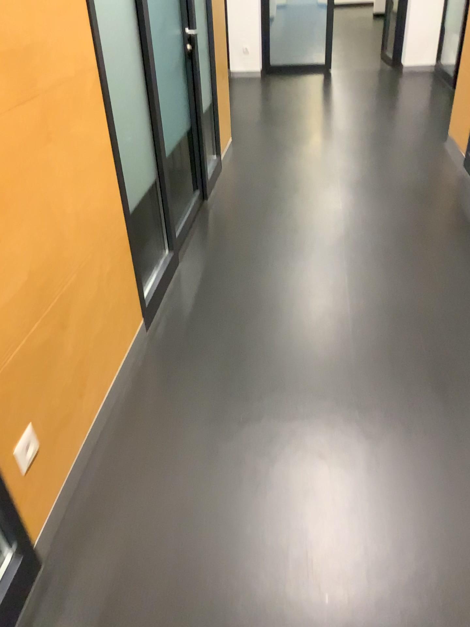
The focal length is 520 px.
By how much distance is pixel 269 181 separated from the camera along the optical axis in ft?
12.3

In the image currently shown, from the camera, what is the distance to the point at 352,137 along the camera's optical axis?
4457 millimetres

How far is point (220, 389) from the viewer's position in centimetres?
195

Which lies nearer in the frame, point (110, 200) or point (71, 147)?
point (71, 147)

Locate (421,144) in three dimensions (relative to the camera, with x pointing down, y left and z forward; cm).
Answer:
(-133, -153, 427)

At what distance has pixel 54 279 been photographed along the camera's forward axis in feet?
4.69

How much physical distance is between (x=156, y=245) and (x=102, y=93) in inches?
30.7

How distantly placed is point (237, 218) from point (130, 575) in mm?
2316

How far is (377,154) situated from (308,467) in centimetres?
313

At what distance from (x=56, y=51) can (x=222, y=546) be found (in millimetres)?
1424

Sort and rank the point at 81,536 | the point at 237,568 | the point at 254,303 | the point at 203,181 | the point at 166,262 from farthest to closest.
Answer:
the point at 203,181
the point at 166,262
the point at 254,303
the point at 81,536
the point at 237,568

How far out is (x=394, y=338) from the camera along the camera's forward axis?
217 cm

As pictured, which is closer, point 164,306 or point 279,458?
point 279,458

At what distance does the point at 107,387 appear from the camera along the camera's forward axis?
1.89m

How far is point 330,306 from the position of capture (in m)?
2.37

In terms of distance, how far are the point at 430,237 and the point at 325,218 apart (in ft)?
2.05

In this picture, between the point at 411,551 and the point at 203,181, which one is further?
the point at 203,181

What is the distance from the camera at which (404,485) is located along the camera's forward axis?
1563 mm

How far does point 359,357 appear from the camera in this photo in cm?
206

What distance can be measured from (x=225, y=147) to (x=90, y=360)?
2.91 meters

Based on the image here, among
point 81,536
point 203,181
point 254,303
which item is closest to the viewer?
point 81,536

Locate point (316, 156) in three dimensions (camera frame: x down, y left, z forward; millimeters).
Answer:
(-1183, -646, 4109)

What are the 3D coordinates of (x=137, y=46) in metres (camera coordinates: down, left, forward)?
(-1.02, 0.38, 2.05)
